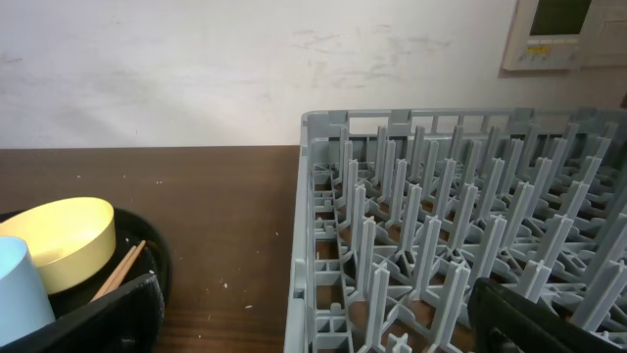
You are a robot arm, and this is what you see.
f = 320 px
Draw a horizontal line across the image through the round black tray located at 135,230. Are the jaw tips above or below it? below
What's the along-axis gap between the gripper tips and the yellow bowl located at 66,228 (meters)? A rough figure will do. 0.23 m
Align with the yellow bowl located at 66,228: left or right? left
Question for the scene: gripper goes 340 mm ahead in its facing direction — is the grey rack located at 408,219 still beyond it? no
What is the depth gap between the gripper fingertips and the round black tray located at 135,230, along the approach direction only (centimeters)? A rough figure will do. 24 cm
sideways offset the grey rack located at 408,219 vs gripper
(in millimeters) 96 mm right
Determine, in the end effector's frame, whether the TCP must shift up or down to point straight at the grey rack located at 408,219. down
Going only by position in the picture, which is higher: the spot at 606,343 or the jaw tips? the jaw tips
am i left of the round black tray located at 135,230 no
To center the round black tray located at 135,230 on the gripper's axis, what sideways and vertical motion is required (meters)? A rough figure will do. 0.21 m left, then 0.14 m down
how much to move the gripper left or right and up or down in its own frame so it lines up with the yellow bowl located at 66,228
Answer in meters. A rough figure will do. 0.29 m left, then 0.14 m down
